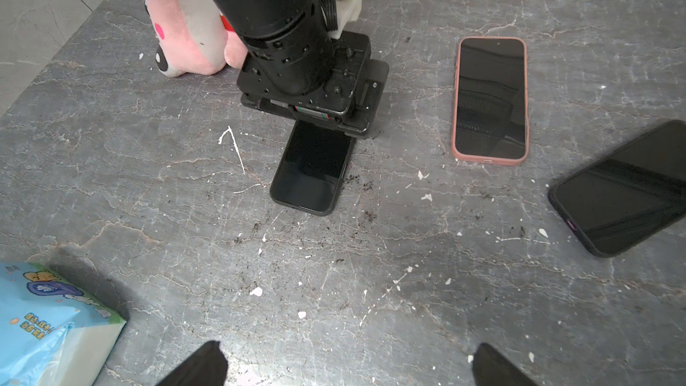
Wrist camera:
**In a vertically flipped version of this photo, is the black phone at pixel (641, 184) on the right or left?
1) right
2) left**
1)

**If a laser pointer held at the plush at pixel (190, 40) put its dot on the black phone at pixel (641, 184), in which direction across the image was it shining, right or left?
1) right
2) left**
1)

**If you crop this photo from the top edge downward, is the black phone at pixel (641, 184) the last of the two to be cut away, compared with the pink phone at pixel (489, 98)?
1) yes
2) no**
1)

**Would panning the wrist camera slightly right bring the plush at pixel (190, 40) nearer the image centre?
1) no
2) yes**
1)

